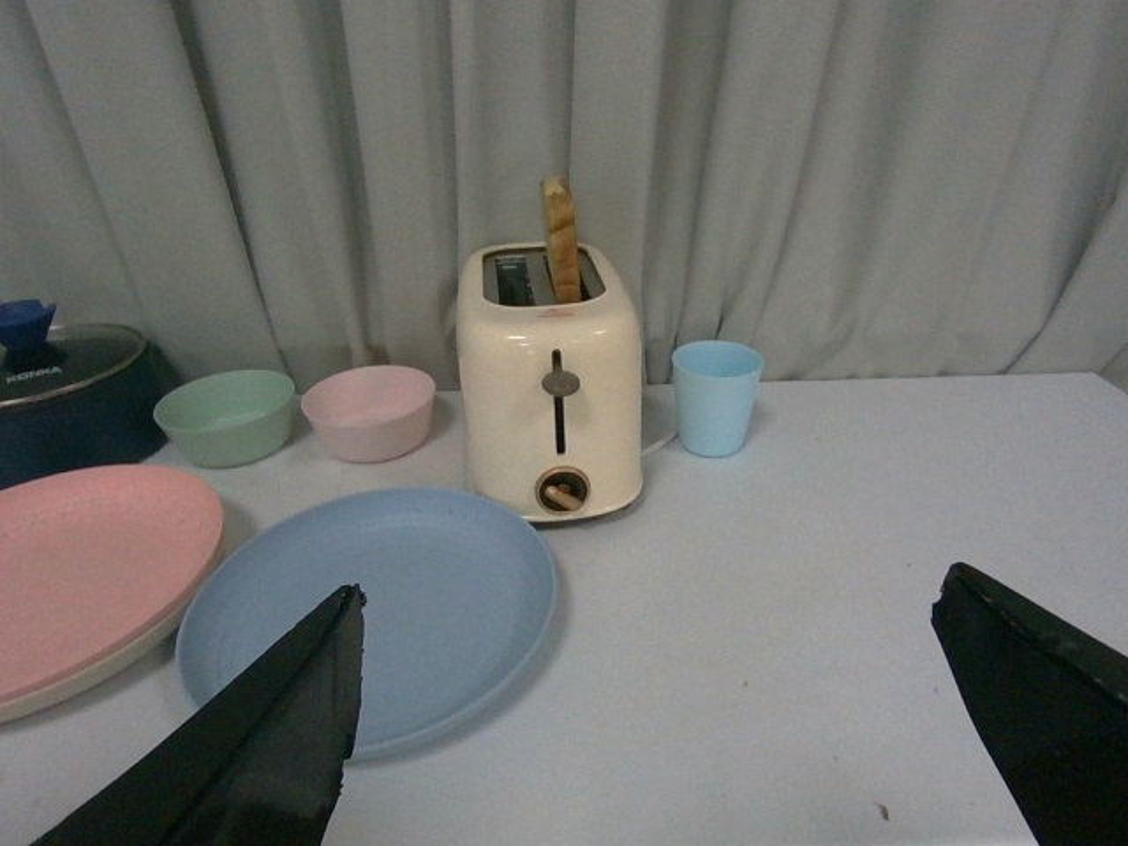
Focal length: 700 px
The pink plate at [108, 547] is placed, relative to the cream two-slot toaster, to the left in this shot.
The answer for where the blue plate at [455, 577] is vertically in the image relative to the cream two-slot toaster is down.
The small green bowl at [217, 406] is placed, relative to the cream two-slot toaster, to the left in this shot.
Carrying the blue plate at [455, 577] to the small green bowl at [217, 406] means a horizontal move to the left in the frame.
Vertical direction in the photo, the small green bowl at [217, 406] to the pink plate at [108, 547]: down.
